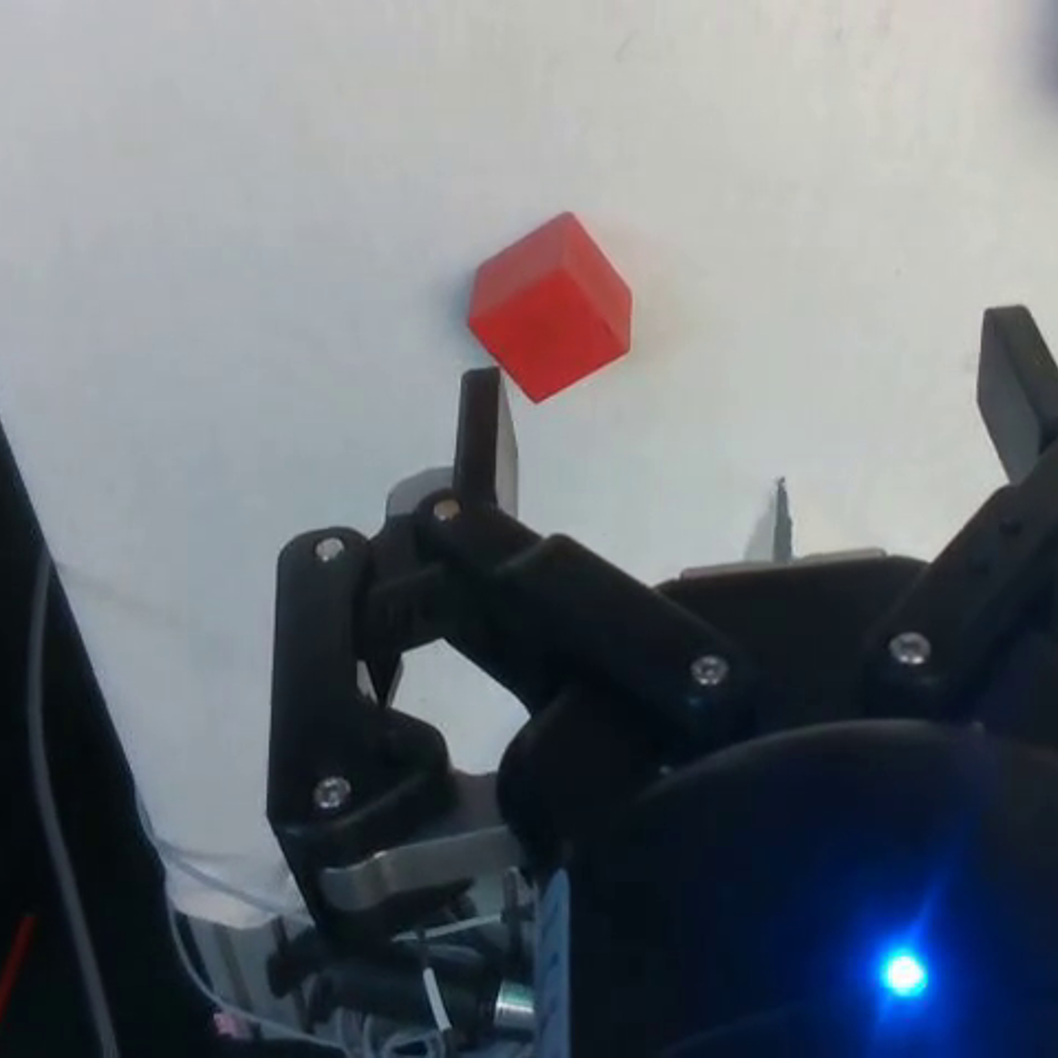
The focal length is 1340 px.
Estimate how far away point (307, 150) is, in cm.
56.1
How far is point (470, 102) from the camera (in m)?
0.544
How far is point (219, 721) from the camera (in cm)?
78.6
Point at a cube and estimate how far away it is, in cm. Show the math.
Pixel: (549, 305)
Edges: (509, 245), (591, 373)
Span in pixels = √((591 - 509)² + (373 - 245)²) = 152 px
Actual span ≈ 6.7 cm
Distance = focal length · actual span / span in pixels = 1340 · 6.7 / 152 = 59.1 cm
